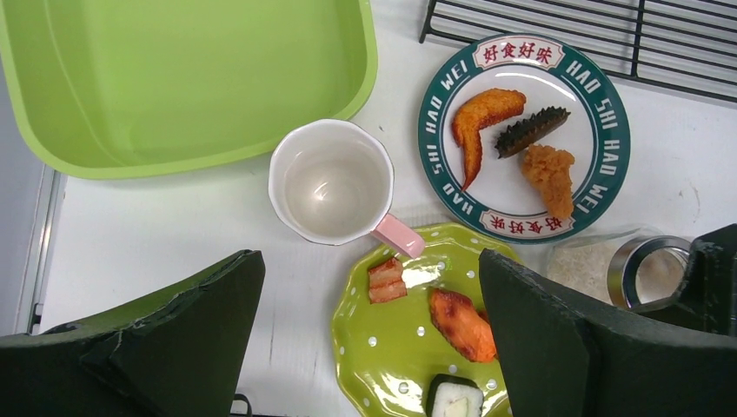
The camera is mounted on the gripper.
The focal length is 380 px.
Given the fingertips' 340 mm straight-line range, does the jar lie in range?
Yep
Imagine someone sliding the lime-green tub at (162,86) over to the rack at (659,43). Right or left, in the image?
Right
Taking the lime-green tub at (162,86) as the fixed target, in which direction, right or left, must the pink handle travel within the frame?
Left
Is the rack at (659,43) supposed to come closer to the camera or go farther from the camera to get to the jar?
Closer
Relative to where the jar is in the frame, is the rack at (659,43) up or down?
Up
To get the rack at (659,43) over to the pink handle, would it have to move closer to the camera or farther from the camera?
Closer
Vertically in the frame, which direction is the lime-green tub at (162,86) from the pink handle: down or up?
Up
